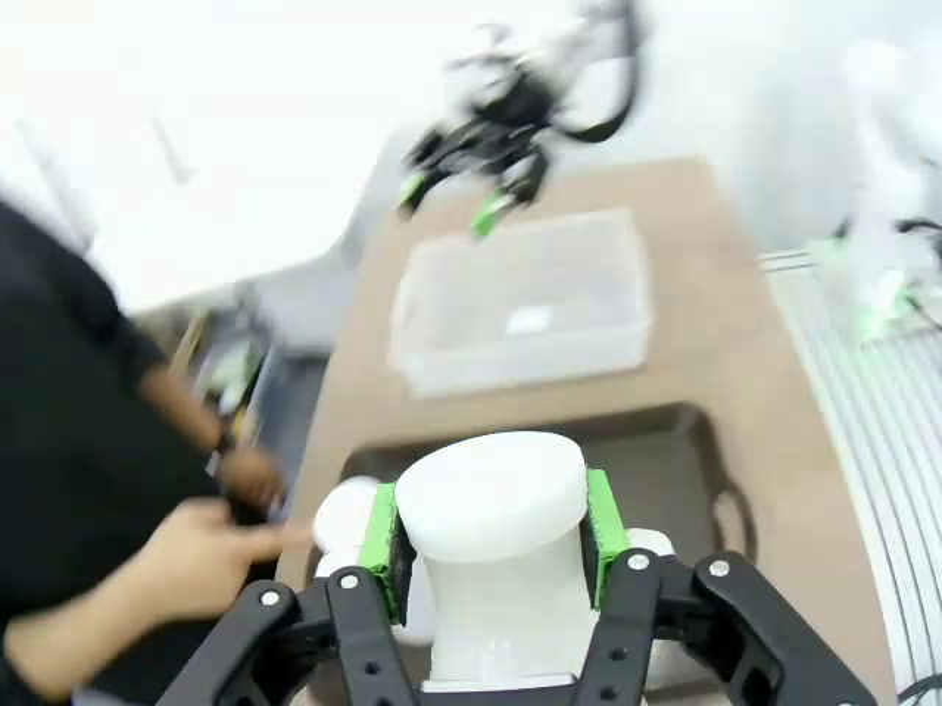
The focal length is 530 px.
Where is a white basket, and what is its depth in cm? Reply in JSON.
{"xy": [540, 302], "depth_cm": 67.9}
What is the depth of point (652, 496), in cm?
47.0
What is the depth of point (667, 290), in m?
0.65
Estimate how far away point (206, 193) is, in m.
1.27
